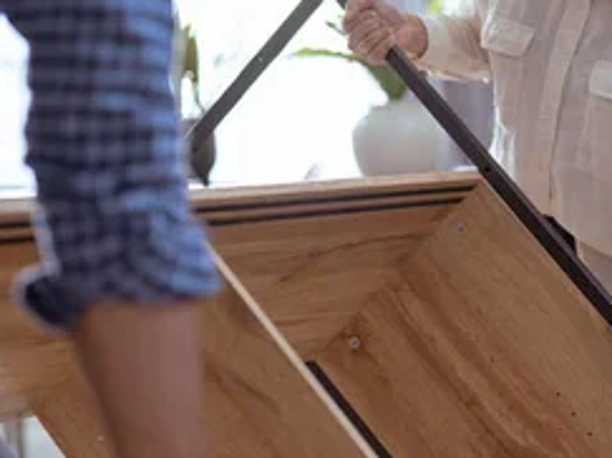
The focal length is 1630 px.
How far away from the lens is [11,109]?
499 centimetres

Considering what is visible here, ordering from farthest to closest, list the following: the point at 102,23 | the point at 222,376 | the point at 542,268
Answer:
1. the point at 542,268
2. the point at 222,376
3. the point at 102,23

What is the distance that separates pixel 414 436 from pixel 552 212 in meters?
0.30

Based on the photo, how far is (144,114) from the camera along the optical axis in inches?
30.2

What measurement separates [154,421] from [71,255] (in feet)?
0.29

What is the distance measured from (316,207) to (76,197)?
0.90 m

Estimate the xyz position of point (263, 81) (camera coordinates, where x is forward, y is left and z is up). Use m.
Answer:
(5.21, 0.14, 0.47)

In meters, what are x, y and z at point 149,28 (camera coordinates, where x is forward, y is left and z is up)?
(0.77, 0.07, 0.09)

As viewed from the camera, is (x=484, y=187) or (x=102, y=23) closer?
(x=102, y=23)

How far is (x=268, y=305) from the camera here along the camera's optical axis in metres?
1.77

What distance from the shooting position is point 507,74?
1.83m

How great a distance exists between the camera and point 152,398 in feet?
2.55

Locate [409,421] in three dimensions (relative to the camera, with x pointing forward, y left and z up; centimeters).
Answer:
(182, -12, -22)

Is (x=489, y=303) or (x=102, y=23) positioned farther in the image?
(x=489, y=303)

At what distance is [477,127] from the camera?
215 inches

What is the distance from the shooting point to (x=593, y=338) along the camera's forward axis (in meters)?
1.63

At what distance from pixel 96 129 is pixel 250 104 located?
442 centimetres

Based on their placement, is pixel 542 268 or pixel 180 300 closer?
pixel 180 300

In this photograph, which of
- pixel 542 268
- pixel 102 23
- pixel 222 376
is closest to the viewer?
pixel 102 23

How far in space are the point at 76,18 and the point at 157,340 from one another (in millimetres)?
155

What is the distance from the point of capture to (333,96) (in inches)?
206

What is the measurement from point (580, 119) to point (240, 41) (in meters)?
3.39

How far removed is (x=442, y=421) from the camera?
5.87 feet
